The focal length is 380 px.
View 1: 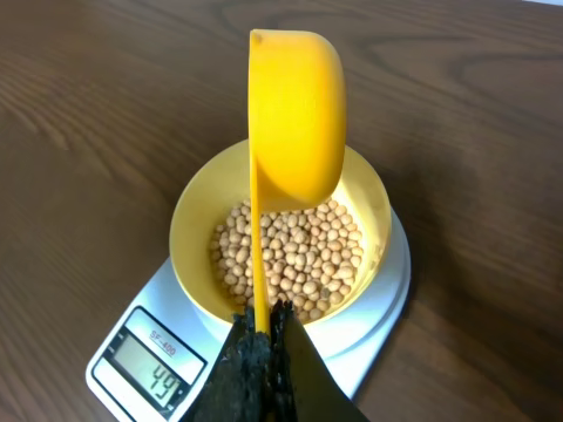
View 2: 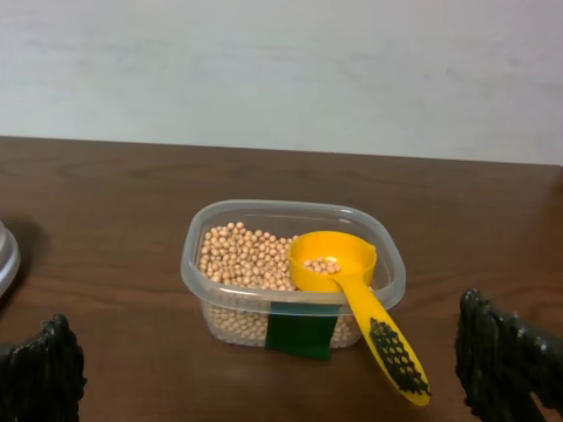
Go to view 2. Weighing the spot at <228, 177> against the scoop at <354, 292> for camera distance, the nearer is the scoop at <354, 292>.
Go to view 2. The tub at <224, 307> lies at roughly 241 mm from the camera.
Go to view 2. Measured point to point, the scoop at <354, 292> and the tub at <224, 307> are 82 mm apart.
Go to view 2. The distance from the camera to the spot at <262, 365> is 281 mm.
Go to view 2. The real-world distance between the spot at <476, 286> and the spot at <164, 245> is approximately 312 mm.
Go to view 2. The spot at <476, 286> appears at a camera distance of 382 mm.
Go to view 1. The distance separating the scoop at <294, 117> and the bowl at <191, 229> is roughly 130 mm.
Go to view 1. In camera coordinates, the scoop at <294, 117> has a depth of 117 mm.
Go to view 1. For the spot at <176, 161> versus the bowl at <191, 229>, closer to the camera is the bowl at <191, 229>.
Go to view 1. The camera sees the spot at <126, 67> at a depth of 435 mm.
